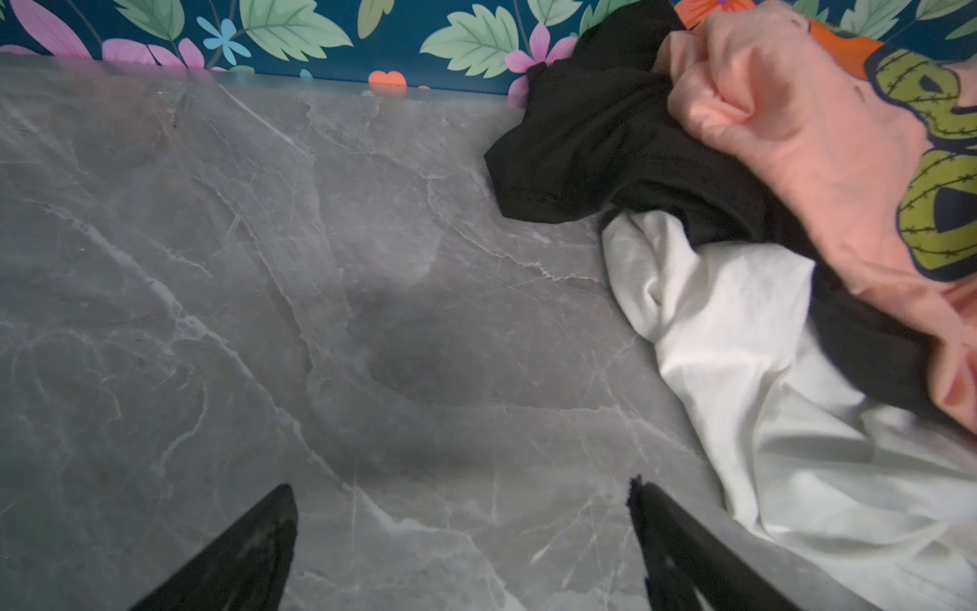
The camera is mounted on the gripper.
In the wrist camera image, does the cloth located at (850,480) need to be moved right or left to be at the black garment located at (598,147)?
Left.
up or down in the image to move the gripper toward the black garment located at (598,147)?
Up.
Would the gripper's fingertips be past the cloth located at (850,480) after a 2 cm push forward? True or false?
False.
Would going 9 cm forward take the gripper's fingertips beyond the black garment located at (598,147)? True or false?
False.
